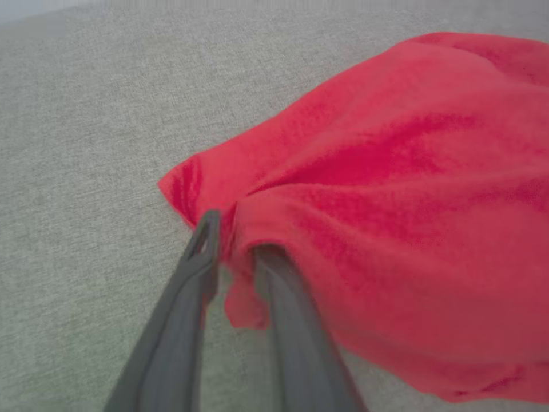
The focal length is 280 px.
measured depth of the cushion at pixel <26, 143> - 0.15 metres.
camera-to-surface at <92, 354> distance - 0.11 metres.
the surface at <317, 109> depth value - 0.14 metres.
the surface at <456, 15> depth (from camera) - 0.25 metres.
